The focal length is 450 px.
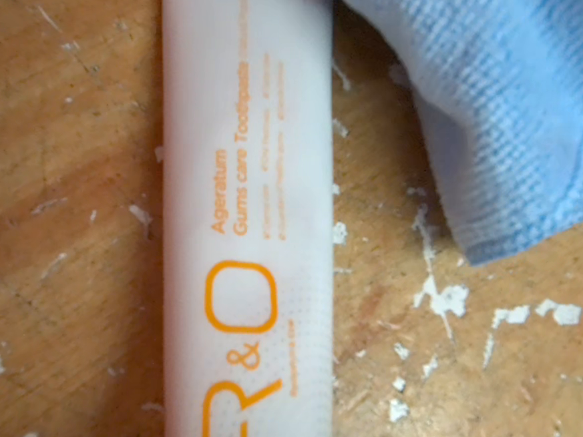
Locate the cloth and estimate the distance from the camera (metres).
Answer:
[566,27], 0.105 metres

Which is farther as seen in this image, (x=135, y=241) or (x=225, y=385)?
(x=135, y=241)

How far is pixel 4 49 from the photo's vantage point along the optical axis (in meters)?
0.10

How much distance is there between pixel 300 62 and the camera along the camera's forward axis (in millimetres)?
105

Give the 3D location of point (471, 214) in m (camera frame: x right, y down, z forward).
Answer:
(0.040, 0.000, 0.109)

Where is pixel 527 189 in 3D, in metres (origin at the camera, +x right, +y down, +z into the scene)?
(0.048, -0.005, 0.101)

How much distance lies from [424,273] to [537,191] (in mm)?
36

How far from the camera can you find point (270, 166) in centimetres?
9.4

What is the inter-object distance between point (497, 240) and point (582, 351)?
0.197 ft

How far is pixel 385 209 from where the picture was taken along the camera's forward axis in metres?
0.13

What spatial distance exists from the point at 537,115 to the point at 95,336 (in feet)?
0.34

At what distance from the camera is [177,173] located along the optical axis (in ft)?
0.30

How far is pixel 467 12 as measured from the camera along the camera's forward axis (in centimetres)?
10.1

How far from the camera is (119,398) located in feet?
0.30

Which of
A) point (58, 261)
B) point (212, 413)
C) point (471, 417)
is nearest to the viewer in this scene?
point (212, 413)

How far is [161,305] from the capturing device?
101 millimetres

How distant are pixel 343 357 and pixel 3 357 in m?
0.08

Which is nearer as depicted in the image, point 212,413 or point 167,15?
point 212,413

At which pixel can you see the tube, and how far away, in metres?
(248,235), 0.088 metres
